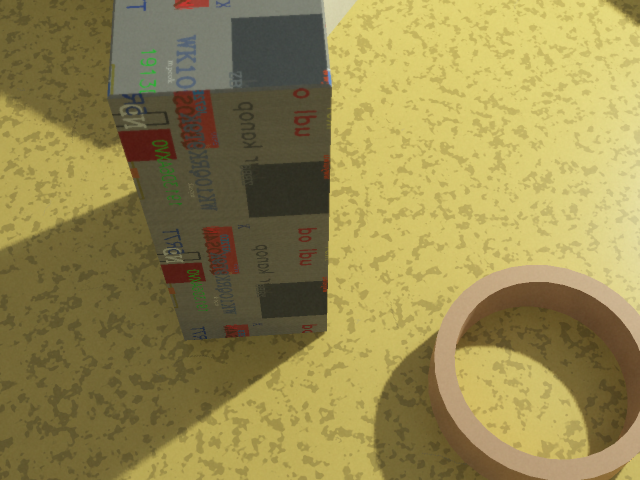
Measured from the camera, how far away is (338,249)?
1.358 feet

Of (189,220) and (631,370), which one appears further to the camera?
(631,370)

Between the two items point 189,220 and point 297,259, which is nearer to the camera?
point 189,220

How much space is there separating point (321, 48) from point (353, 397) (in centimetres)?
17.3

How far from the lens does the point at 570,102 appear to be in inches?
17.99

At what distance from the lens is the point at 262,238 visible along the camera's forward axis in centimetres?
31.9

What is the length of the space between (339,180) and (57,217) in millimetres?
135

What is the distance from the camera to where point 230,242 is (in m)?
0.319

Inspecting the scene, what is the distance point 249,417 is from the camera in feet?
1.226

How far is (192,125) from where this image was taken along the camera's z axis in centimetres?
26.0

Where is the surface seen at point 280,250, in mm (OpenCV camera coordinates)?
(-14, 4, 327)

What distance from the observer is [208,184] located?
0.940ft

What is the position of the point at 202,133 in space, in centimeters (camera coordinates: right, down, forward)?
(-3.4, -3.1, 26.3)

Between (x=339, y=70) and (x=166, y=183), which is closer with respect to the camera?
(x=166, y=183)

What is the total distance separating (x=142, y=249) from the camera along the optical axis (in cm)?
41.4

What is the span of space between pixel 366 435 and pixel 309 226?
105mm

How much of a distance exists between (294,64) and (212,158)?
4.2 cm
